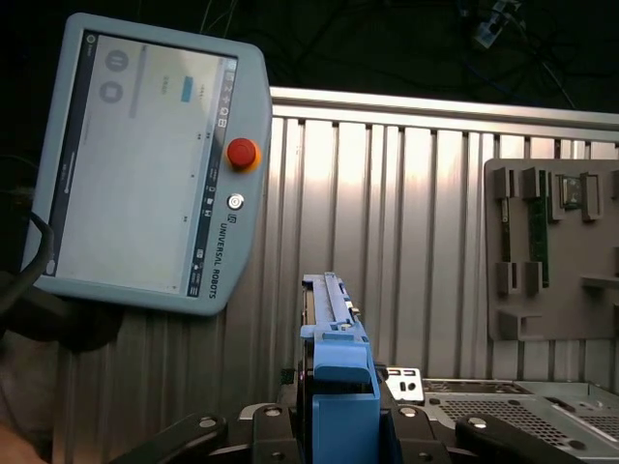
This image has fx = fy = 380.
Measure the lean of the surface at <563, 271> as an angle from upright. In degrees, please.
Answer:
89 degrees
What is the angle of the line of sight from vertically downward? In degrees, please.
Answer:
5 degrees
